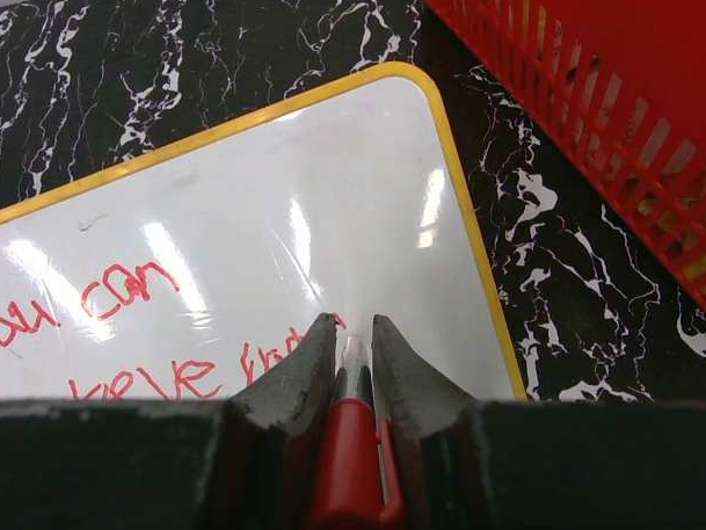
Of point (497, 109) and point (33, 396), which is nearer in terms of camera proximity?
point (33, 396)

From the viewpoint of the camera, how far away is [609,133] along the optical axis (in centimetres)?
24.6

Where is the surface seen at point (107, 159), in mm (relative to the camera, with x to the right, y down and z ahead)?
(-232, -100, 431)

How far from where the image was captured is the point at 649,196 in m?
0.25

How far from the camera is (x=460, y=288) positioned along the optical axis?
8.34 inches

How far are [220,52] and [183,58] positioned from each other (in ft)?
0.14

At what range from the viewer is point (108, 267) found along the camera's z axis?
0.700 ft

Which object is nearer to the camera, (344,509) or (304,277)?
(344,509)

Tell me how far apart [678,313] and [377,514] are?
0.28m

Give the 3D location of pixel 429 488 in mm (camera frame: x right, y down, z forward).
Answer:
(9, 26, 51)

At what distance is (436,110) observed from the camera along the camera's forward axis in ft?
0.62

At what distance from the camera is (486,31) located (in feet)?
1.04

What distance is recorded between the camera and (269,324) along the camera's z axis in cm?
22.0

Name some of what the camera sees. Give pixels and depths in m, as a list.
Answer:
- red marker [353, 452]: 0.075 m

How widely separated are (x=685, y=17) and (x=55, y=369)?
314mm

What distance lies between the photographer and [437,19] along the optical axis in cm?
40.1

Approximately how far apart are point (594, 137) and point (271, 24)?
1.086 feet

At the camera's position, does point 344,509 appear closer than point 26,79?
Yes
